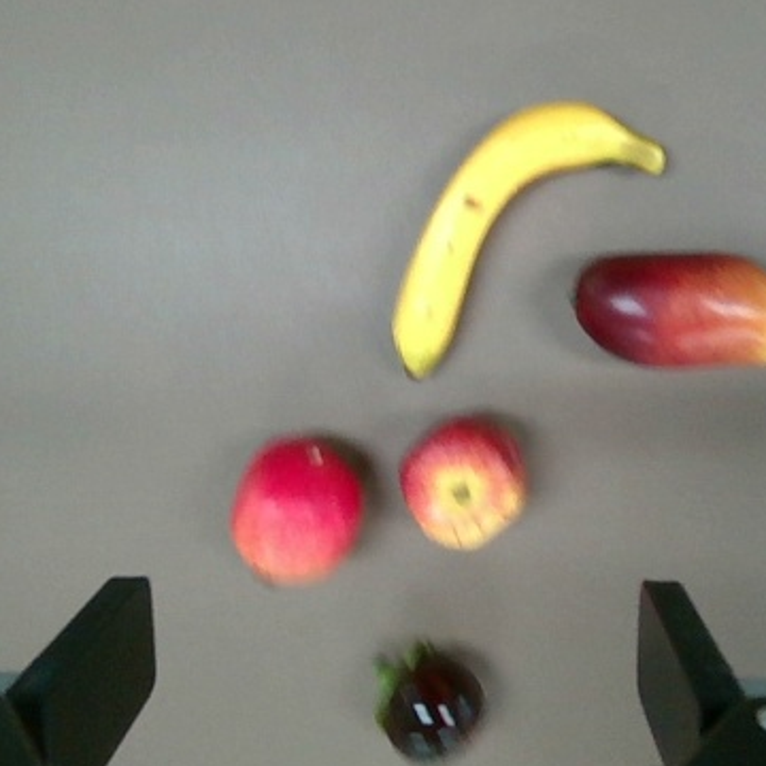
Q1. What's the distance from my viewpoint to the apple located at 464,484? Report lengths in inches. Answer in a sentence.
A1. It's 17.4 inches away.

Q2. What's the distance from my viewpoint to the banana located at 488,211? Report lengths in inches. Answer in a sentence.
A2. It's 18.0 inches away.

Q3. Relative to the gripper's current aim, how far over and up or down is the banana located at 488,211? Report lengths in inches. Answer in a sentence.
A3. Correction is 1.3 inches right and 3.6 inches up.

Q4. The apple located at 464,484 sits on which side of the fingers, left or right? Answer in a sentence.
A4. I'm going with right.

